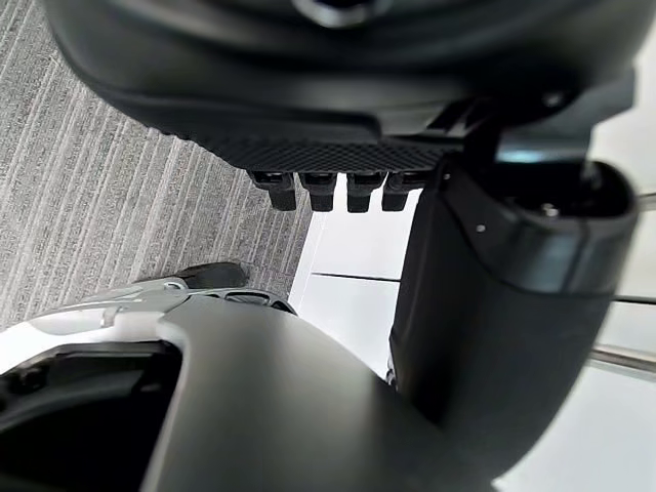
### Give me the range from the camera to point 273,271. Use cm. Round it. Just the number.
62

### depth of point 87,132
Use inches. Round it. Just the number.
20

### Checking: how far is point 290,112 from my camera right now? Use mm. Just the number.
56

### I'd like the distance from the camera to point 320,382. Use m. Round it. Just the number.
0.06

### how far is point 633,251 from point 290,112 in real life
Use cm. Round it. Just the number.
24

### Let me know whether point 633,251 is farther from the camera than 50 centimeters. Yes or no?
No.

